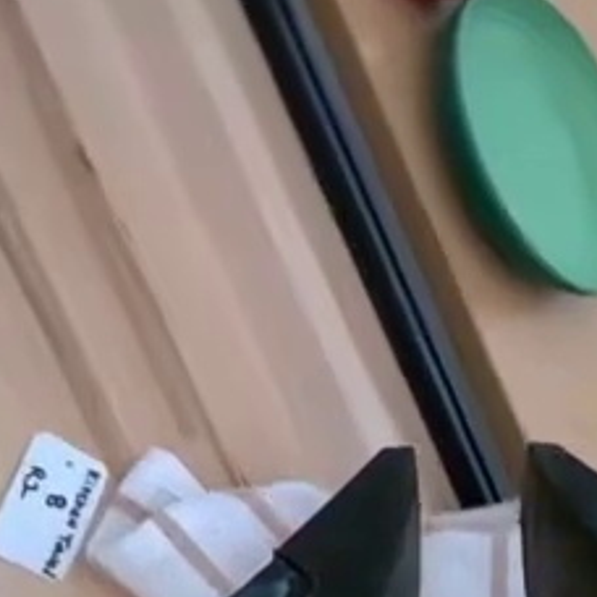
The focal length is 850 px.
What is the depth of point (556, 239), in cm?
64.8
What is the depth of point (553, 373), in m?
0.63
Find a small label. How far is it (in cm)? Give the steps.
Location: (45, 517)
Edge pixels: (20, 564), (78, 449)
Apparent size = sqrt((78 - 20)^2 + (564 - 449)^2) = 129 px
Physical size: about 4.8 cm
Distance = focal length * physical size / apparent size = 850 * 4.8 / 129 = 31.6 cm
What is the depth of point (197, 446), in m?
0.39
